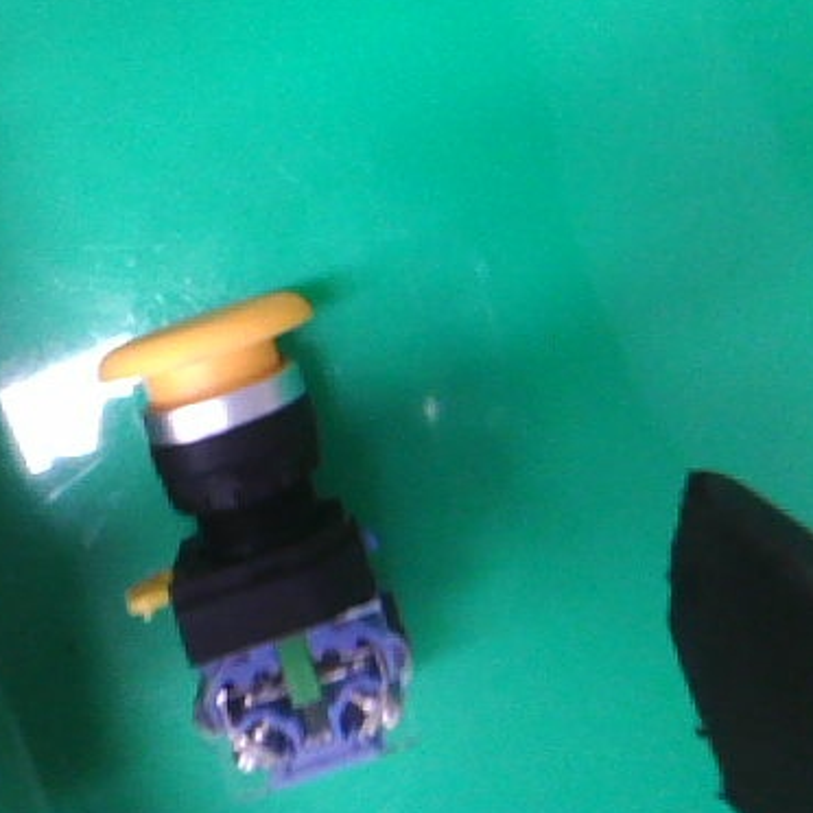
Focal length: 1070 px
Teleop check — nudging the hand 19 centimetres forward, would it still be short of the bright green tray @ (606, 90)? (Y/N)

N.

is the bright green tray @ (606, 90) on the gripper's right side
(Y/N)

Y.

